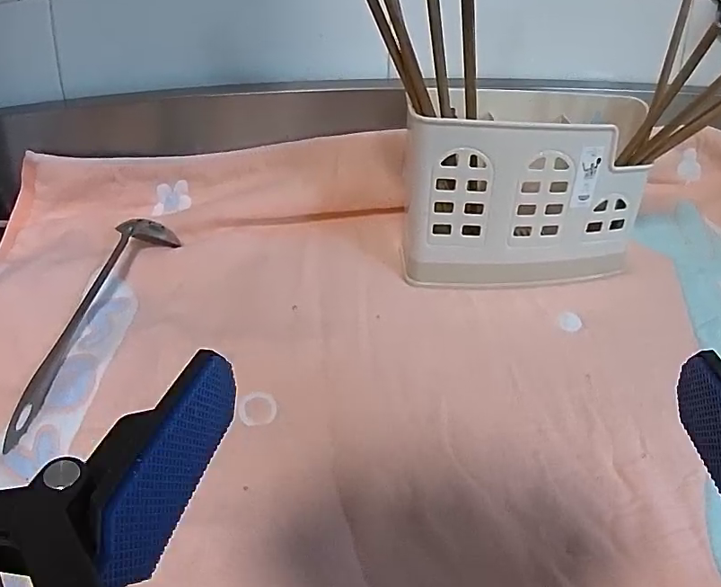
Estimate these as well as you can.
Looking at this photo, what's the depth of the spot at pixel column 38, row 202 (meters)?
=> Roughly 0.489 m from the viewpoint.
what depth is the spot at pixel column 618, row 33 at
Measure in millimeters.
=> Its depth is about 475 mm.
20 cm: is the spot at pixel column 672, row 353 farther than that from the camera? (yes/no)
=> yes
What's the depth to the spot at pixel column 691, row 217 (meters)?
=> It's 0.509 m away.
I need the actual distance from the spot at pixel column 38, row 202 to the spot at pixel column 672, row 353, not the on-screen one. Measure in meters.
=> Around 0.588 m.
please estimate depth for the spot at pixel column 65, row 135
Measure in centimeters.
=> Close to 47.6 cm.
